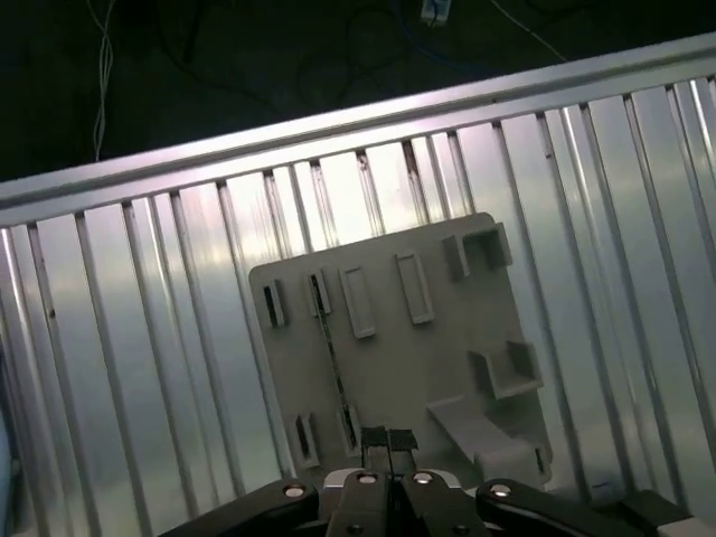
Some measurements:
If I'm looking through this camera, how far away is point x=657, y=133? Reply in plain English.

From where the picture was taken, point x=657, y=133 is about 38.0 cm away.

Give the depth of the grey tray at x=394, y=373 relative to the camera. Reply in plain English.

Seen from the camera, the grey tray at x=394, y=373 lies at a depth of 35.7 cm.

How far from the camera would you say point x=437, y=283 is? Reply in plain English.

Measured from the camera, point x=437, y=283 is 36.1 cm away.

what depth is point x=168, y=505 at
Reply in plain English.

The depth at point x=168, y=505 is 35.6 cm.

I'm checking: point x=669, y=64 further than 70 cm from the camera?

no

